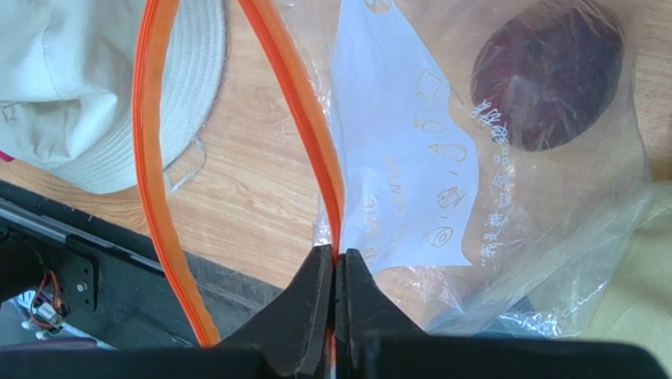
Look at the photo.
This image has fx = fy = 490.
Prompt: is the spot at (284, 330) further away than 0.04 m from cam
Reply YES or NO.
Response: YES.

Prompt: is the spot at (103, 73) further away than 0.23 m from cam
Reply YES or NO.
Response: YES.

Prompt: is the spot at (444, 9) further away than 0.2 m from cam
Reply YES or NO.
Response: YES.

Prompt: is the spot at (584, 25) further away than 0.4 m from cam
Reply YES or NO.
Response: NO.

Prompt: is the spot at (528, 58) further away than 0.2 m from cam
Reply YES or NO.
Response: YES.

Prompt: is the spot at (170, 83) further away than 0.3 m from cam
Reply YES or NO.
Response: YES.

